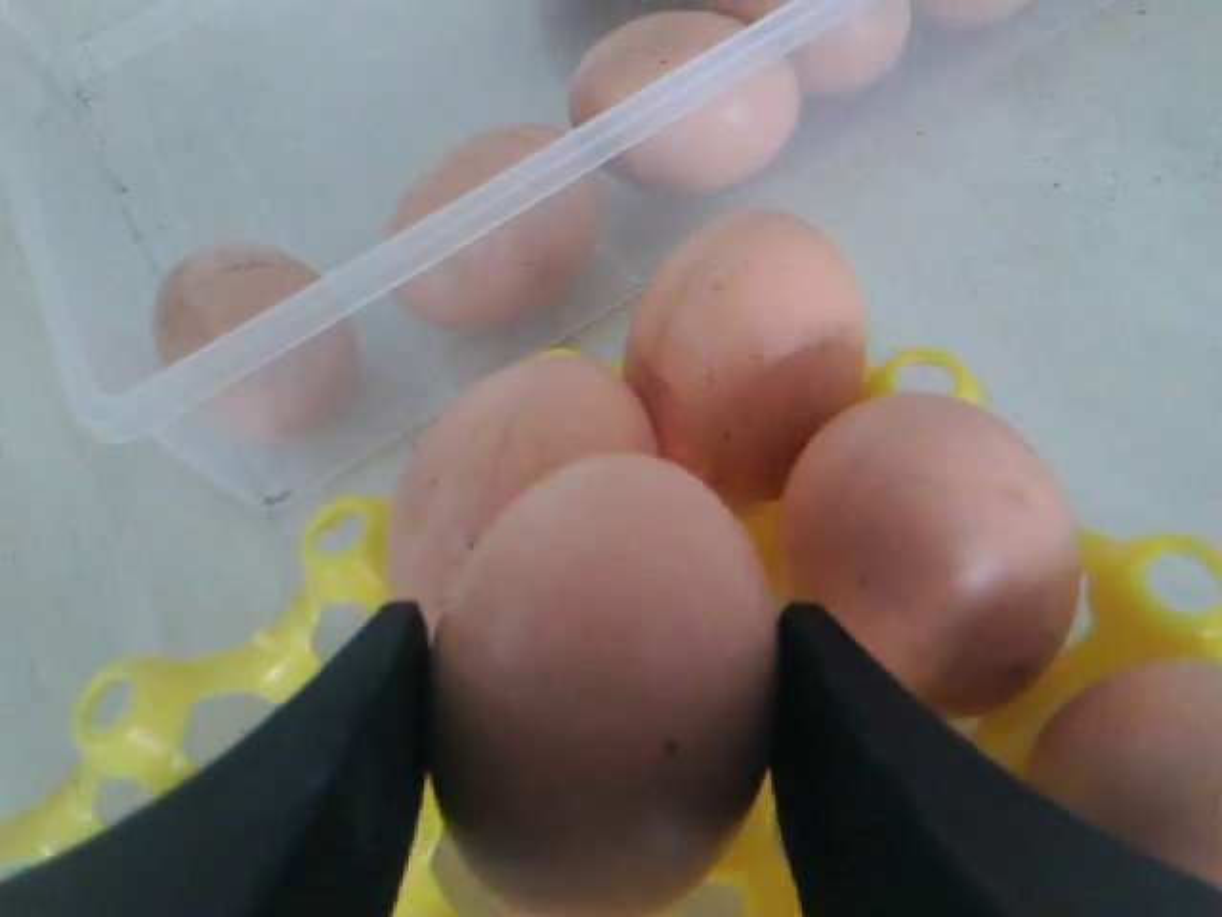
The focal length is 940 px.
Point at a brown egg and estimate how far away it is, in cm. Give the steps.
Pixel: (604, 654)
Edge pixels: (433, 681), (773, 691)
Apparent size = sqrt((773 - 433)^2 + (691 - 681)^2) = 340 px
Actual size: about 3.8 cm
Distance from the camera = focal length * actual size / apparent size = 940 * 3.8 / 340 = 10.5 cm
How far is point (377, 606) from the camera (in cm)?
16.8
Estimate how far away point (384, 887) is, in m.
0.098
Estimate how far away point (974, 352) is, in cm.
21.6
